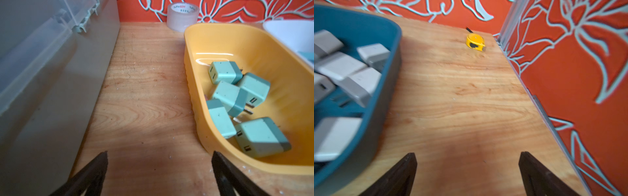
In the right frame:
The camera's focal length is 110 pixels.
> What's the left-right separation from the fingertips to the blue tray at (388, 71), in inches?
3.9 inches to the left
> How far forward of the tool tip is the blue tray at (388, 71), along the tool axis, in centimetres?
7.0 centimetres
